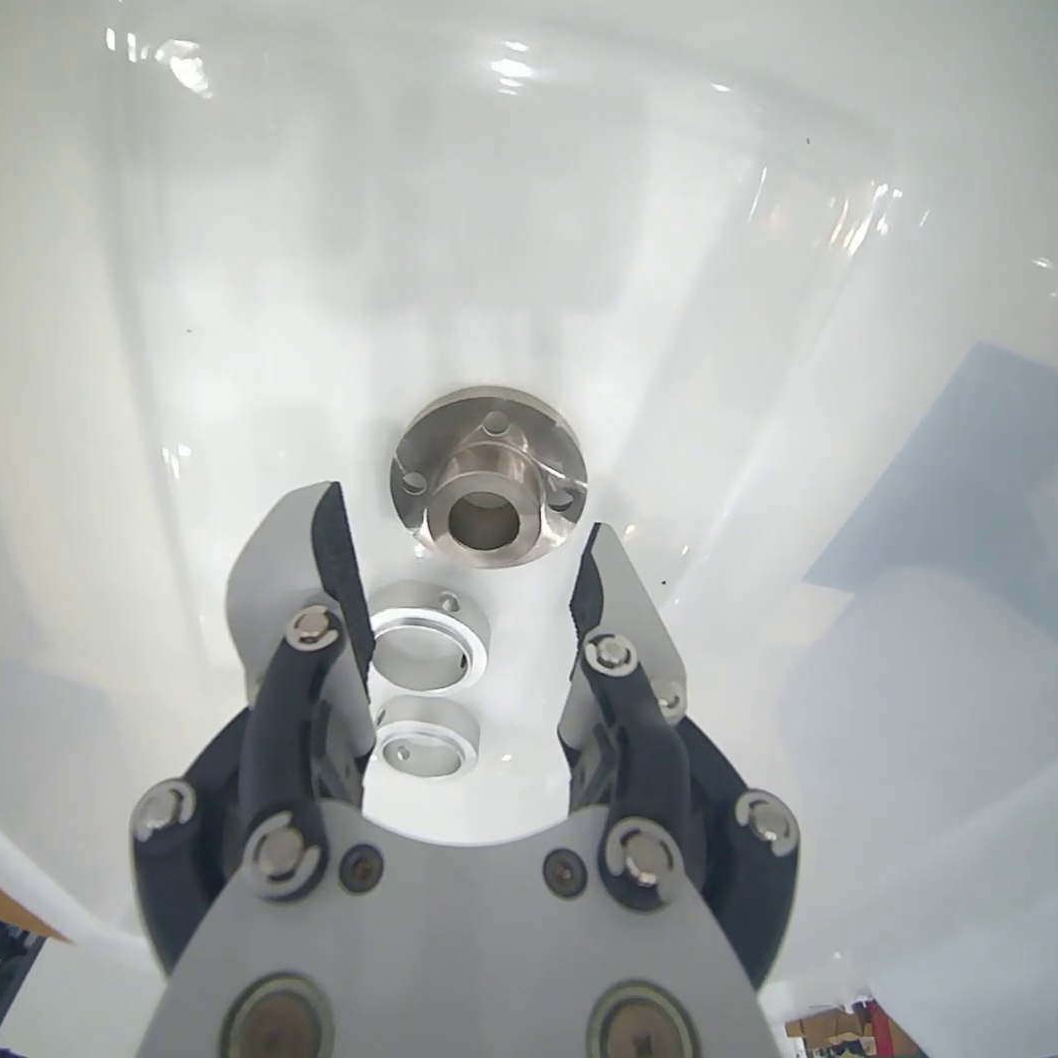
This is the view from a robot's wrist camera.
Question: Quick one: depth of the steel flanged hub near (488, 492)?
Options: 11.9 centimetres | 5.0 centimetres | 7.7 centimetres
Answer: 11.9 centimetres

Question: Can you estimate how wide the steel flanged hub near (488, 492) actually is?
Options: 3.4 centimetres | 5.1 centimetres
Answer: 5.1 centimetres

